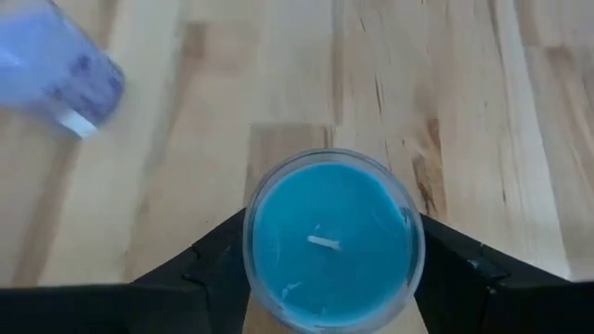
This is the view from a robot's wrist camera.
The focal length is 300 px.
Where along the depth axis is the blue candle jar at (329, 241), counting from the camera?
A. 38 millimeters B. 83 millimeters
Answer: B. 83 millimeters
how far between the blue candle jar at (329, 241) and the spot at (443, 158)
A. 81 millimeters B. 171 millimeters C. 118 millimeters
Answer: A. 81 millimeters
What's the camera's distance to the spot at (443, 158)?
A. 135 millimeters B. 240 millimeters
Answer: A. 135 millimeters
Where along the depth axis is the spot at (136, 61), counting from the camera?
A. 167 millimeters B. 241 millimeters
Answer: A. 167 millimeters
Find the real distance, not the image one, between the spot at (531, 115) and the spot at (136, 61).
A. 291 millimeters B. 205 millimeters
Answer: B. 205 millimeters
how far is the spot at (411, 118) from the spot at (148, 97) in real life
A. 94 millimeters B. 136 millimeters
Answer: B. 136 millimeters
